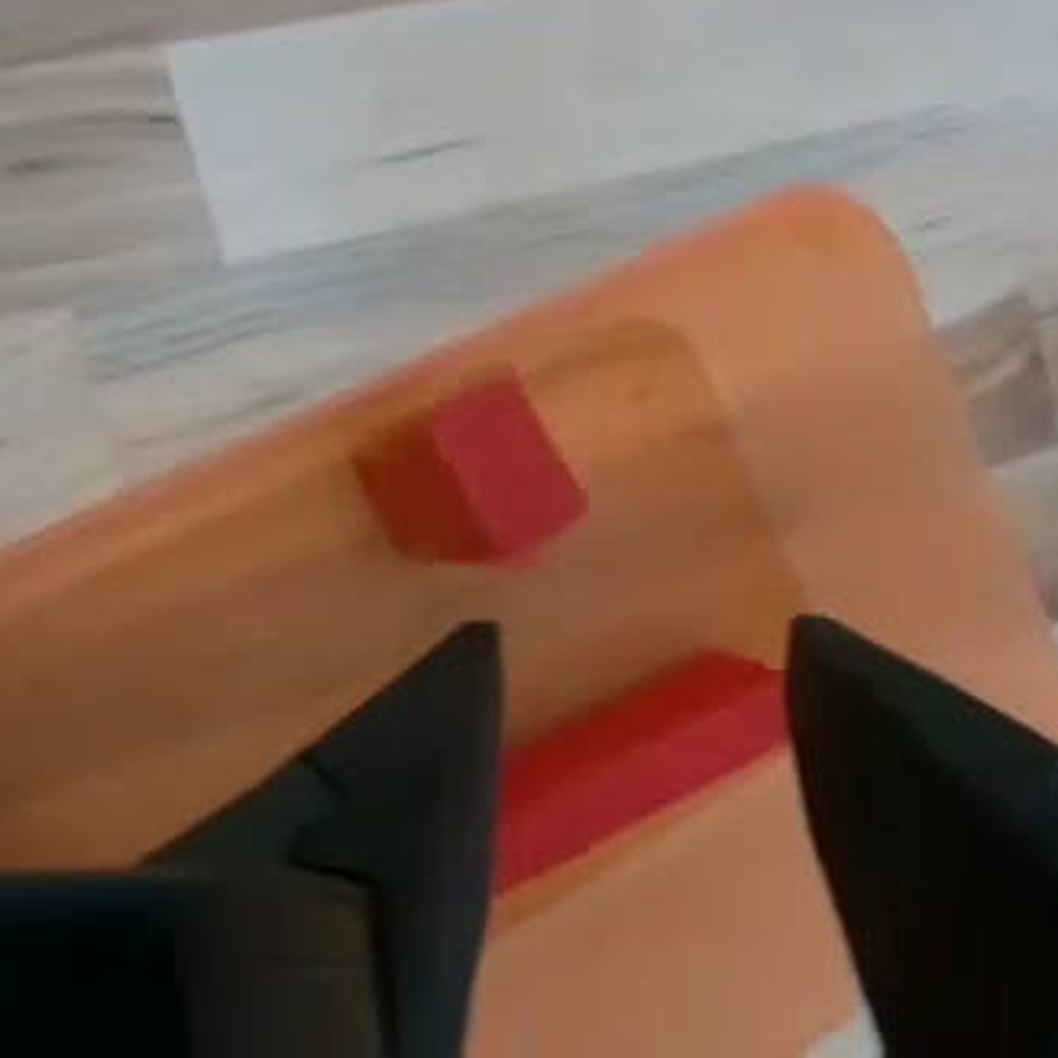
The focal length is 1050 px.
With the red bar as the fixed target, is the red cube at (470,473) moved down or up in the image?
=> down
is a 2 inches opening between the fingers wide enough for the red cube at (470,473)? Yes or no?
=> yes
